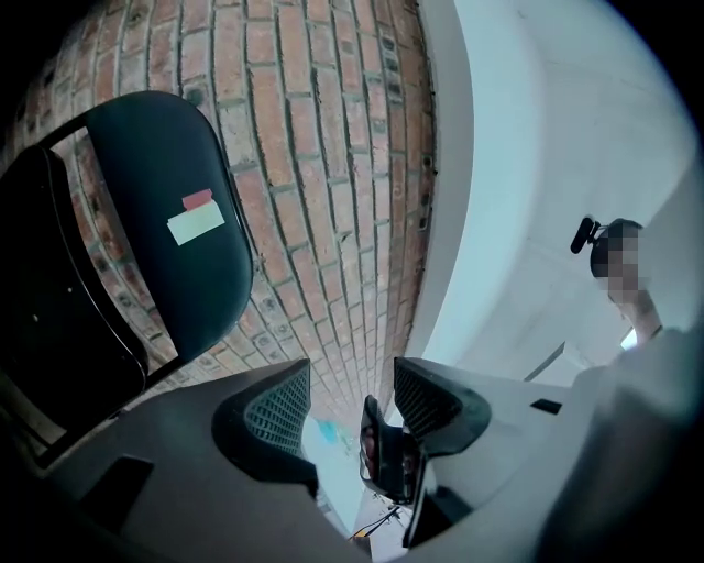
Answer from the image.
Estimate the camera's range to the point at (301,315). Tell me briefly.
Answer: Seen from the camera, the point at (301,315) lies at a depth of 42.9 centimetres.
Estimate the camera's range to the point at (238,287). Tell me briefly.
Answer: Seen from the camera, the point at (238,287) lies at a depth of 24.9 centimetres.
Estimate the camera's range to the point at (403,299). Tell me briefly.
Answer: Seen from the camera, the point at (403,299) lies at a depth of 65.1 centimetres.
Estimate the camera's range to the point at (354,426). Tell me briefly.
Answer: Seen from the camera, the point at (354,426) lies at a depth of 157.6 centimetres.
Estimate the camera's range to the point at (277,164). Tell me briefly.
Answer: Seen from the camera, the point at (277,164) lies at a depth of 24.5 centimetres.
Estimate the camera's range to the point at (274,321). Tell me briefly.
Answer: Seen from the camera, the point at (274,321) lies at a depth of 39.3 centimetres.
